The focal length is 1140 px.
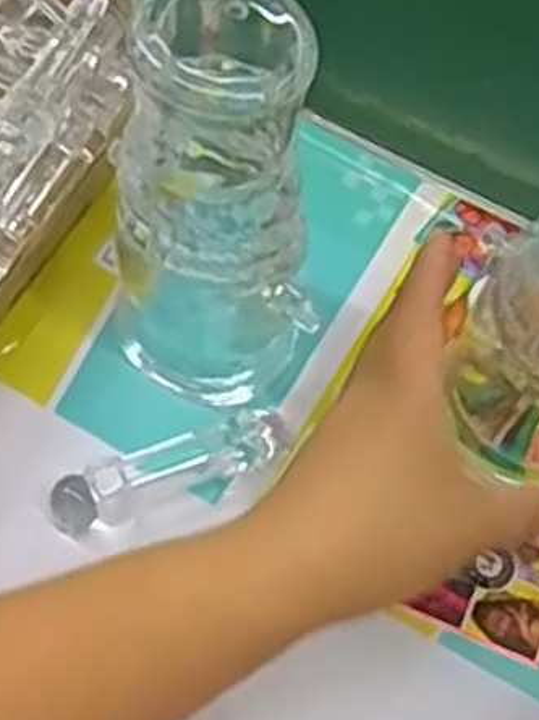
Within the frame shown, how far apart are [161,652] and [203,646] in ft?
0.044

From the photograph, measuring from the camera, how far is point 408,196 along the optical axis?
1.689 ft

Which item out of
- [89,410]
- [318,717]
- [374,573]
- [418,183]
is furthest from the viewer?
[418,183]

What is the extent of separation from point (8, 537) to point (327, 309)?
0.165m

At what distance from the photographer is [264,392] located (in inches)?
18.65

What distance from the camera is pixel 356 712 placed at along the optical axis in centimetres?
41.8

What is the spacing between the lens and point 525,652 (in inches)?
17.05

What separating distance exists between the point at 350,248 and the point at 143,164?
157 mm

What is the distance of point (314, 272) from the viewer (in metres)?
0.499

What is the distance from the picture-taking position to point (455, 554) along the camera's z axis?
369 mm

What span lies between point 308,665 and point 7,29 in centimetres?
29.4

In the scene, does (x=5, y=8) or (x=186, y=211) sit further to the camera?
(x=5, y=8)

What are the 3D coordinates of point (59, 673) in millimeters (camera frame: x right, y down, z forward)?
(-61, 91, 324)

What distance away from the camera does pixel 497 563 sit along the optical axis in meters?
0.445

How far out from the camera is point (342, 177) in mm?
517

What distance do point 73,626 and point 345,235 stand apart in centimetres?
24.1

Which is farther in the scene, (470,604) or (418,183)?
(418,183)

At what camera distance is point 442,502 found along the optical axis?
14.28 inches

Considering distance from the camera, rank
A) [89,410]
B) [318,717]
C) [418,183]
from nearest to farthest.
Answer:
[318,717] → [89,410] → [418,183]

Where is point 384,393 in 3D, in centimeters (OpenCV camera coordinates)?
(3.8, 1.1, 38.2)

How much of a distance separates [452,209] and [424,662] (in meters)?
0.200

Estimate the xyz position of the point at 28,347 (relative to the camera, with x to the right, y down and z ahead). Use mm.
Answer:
(-101, -6, 473)
